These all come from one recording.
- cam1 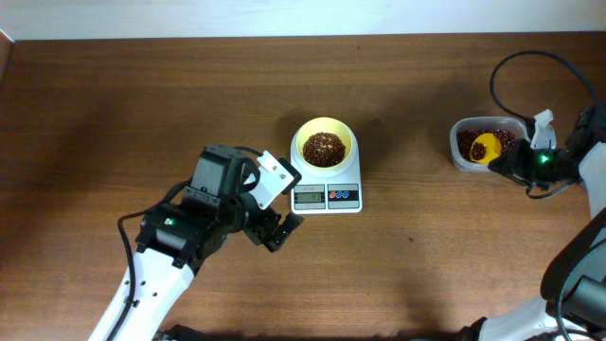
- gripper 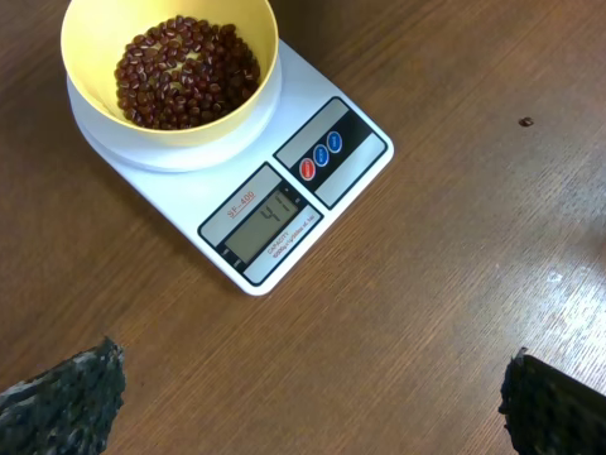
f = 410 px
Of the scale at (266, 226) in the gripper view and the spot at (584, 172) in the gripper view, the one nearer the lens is the scale at (266, 226) in the gripper view.
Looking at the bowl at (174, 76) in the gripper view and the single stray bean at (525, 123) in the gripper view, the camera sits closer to the bowl.
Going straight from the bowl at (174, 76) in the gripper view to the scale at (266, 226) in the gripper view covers 115 mm.
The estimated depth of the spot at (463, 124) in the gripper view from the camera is 328 mm.
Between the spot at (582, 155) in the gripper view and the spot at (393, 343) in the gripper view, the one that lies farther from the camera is the spot at (582, 155) in the gripper view.
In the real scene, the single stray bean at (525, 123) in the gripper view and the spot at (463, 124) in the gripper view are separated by 54 mm, point to point.
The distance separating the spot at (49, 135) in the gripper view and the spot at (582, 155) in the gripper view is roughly 417 mm.
